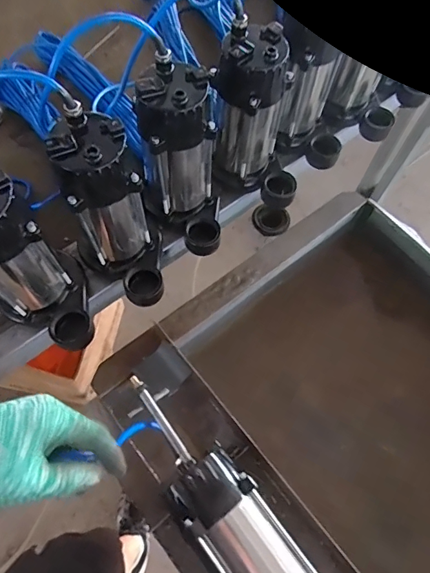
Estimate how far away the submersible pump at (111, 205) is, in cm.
54.5
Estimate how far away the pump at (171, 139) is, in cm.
58.9
